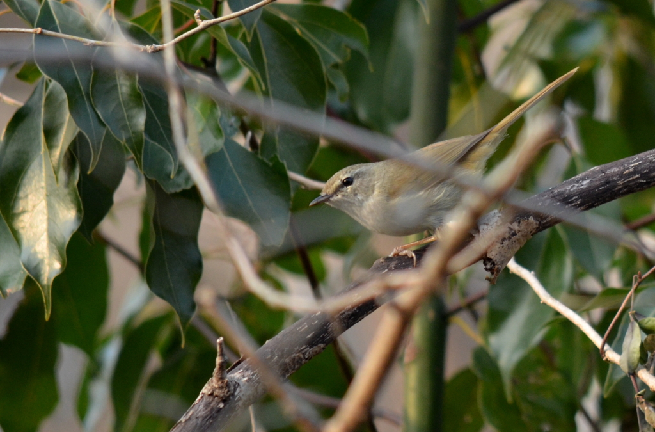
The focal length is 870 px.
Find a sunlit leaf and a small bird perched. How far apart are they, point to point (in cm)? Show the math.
Sunlit leaf: pixel (174, 248), depth ≈ 38.3 cm
Small bird perched: pixel (415, 184), depth ≈ 45.2 cm
Difference across the image ≈ 11.7 cm
Depth difference = 45.2 − 38.3 = 6.9 cm
Distance = √(difference across the image² + depth difference²) = √(11.7² + 6.9²) = 13.6 cm
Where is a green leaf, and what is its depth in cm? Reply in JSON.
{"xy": [526, 306], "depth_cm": 43.7}
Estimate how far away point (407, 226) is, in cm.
42.6
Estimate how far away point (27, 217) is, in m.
0.364
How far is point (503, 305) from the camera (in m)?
0.440
